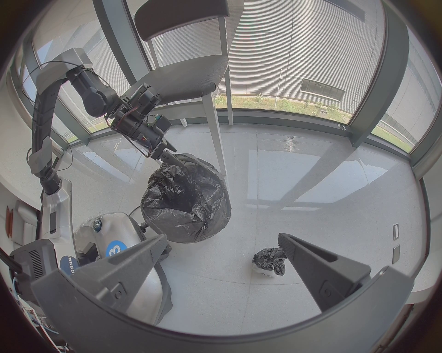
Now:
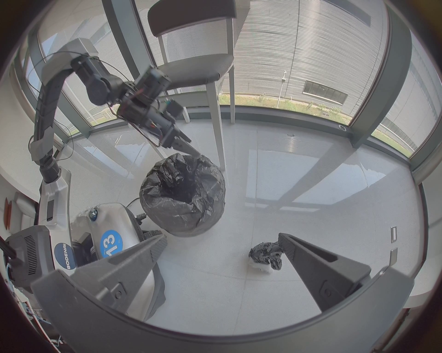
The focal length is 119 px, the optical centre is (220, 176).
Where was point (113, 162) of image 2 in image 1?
[113, 170]
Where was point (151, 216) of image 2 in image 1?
[153, 228]
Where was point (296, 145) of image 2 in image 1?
[296, 146]
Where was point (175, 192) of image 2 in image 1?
[176, 201]
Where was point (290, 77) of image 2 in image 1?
[286, 76]
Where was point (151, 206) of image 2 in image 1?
[153, 218]
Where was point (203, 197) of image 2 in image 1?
[203, 206]
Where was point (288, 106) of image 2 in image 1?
[285, 105]
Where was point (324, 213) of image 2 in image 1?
[326, 213]
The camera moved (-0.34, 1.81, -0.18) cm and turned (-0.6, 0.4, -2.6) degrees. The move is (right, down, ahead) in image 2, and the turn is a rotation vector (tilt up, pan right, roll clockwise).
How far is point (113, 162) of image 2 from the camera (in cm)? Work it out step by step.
Match in image 1: (113, 170)
Lens distortion: too large to triangulate
Estimated depth ≈ 73.5 cm
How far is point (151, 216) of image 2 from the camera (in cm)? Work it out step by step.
Match in image 1: (153, 228)
Lens distortion: too large to triangulate
Estimated depth ≈ 26.5 cm
